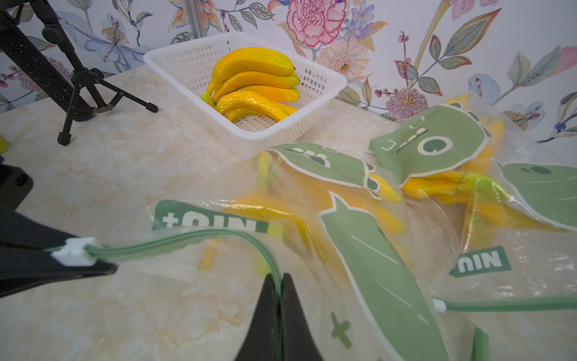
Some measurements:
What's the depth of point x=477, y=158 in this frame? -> Around 27.2 centimetres.
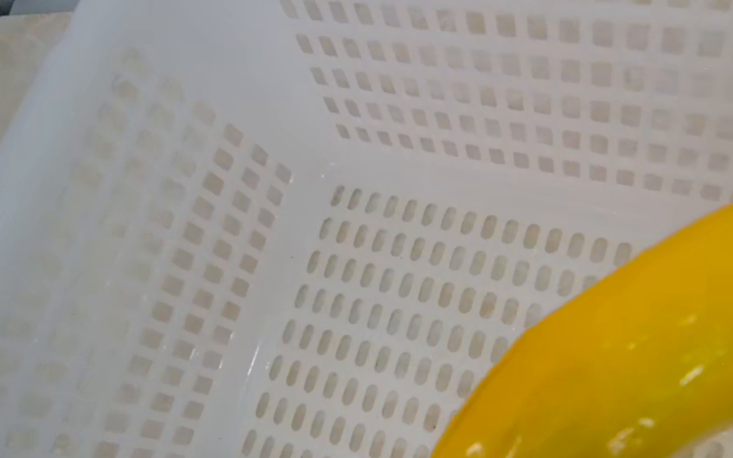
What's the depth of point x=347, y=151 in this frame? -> Around 28.5 centimetres.
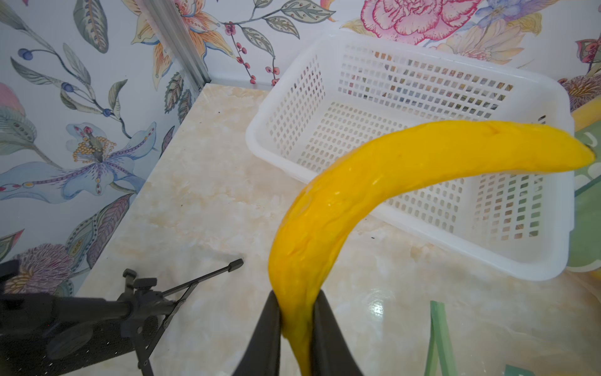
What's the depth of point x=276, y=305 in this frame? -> Around 8.1 centimetres.
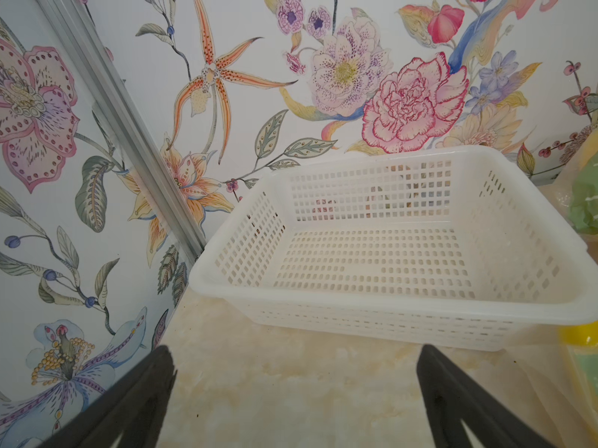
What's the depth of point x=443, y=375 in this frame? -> Around 8.1 centimetres.
